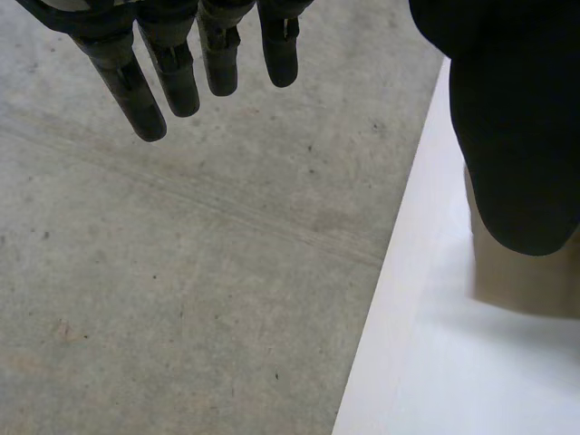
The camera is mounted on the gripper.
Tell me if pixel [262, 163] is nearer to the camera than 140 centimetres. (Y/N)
Y
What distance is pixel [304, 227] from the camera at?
Roughly 55.4 centimetres
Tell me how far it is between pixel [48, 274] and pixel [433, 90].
Roughly 67.9 centimetres
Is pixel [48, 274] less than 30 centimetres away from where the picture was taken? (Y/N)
N
